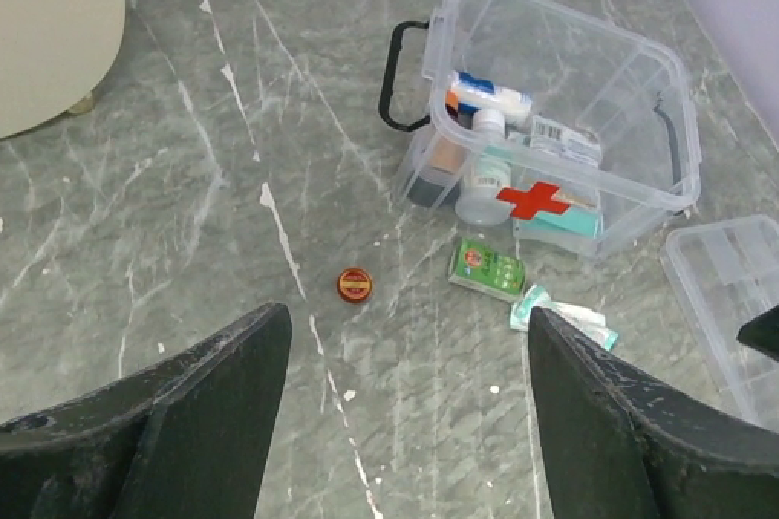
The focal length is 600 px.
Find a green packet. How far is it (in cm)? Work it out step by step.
Position in the image: (485, 265)
Opposite edges: (451, 257), (526, 284)
Apparent size = √((526 - 451)² + (284 - 257)²) = 80 px
True size ≈ 6.5 cm
Distance from the camera = focal length · true size / apparent size = 600 · 6.5 / 80 = 48.8 cm
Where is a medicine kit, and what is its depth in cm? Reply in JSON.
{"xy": [556, 106], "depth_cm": 58.8}
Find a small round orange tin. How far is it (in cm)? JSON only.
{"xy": [354, 285], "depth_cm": 44.9}
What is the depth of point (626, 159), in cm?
55.6
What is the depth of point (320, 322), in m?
0.435
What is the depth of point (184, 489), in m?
0.088
